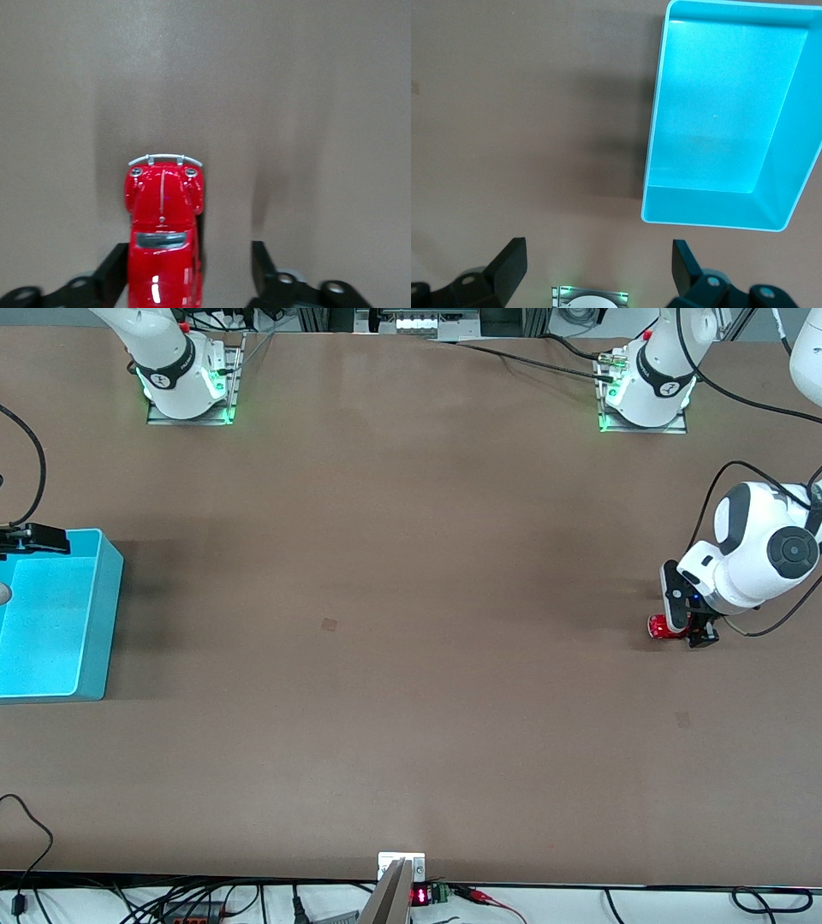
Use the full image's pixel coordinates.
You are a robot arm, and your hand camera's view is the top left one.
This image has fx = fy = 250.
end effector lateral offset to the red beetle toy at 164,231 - 0.013 m left
